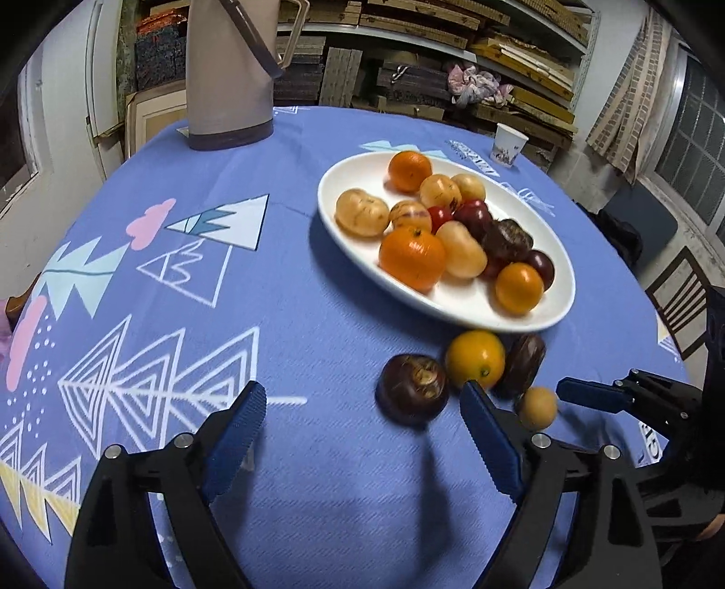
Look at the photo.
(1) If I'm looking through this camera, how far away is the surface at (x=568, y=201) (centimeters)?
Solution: 44.4 cm
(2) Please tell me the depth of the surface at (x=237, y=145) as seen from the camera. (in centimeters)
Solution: 35.2 cm
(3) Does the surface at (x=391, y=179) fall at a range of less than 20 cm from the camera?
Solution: no
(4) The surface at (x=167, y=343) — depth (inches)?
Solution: 5.8 in
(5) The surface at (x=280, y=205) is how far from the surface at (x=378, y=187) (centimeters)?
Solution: 10.4 cm
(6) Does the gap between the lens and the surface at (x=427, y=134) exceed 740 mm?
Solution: no
